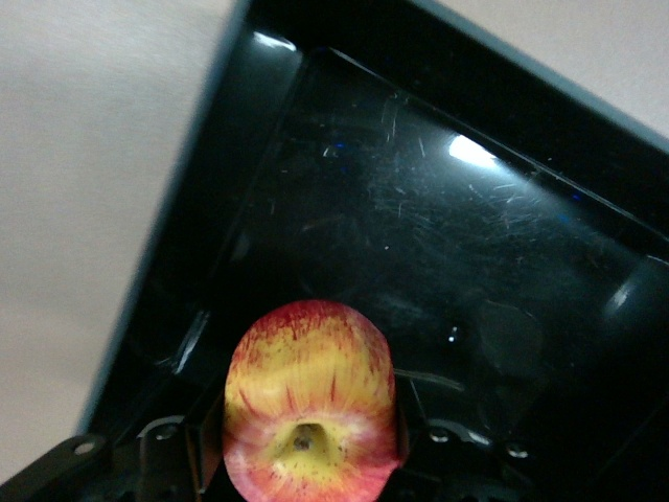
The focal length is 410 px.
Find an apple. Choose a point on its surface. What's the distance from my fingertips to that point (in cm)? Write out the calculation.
Where the fingertips would meet: pixel (312, 408), depth ≈ 16.4 cm
Apple: pixel (309, 402), depth ≈ 12.6 cm
Forward = object depth − fingertip depth = 12.6 − 16.4 = -3.8 cm
Right of the fingertips ≈ 0.2 cm
Down from the fingertips ≈ -1.7 cm
Total distance = √(forward² + right² + down²) = √((-3.8)² + 0.2² + (-1.7)²) = 4.2 cm
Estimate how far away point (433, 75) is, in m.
0.166
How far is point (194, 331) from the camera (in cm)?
25.5
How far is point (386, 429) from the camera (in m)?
0.132
